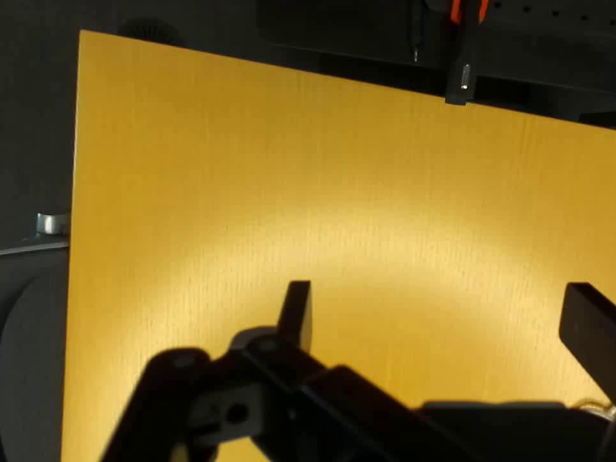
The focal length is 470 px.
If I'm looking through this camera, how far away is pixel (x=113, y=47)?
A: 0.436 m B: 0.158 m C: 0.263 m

A

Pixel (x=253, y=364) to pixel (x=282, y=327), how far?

0.018 m

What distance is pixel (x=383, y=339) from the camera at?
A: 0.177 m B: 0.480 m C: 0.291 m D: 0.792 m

B

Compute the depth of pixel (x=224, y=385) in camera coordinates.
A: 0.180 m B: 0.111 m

B

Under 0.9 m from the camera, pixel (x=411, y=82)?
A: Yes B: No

A

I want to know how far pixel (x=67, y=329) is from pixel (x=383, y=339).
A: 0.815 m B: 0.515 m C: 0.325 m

C

